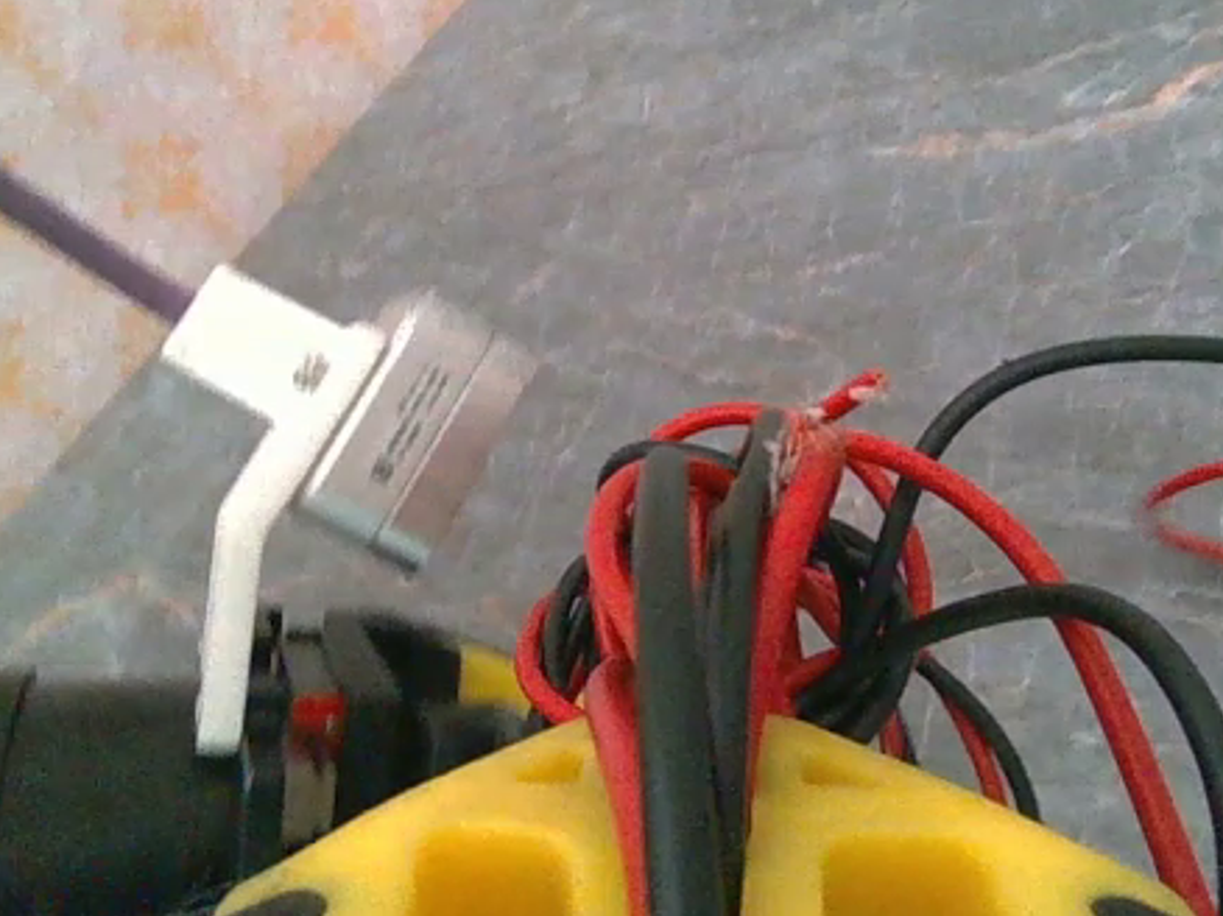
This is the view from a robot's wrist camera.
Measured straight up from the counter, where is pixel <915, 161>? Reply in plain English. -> Its height is 0.0cm.
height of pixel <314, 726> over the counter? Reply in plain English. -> It's 12.0cm up.
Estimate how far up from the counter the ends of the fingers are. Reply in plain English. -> The drop is 15.5cm.
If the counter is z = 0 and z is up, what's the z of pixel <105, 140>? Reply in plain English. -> It's 6.6cm up.
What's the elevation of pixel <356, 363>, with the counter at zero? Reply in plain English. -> It's 14.5cm up.
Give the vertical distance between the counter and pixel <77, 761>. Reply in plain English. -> Its height is 13.9cm.
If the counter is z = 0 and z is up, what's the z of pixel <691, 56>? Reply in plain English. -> Its height is 0.0cm.
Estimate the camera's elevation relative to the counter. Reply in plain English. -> It's 23.7cm up.
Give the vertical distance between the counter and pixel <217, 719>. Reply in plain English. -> It's 12.8cm up.
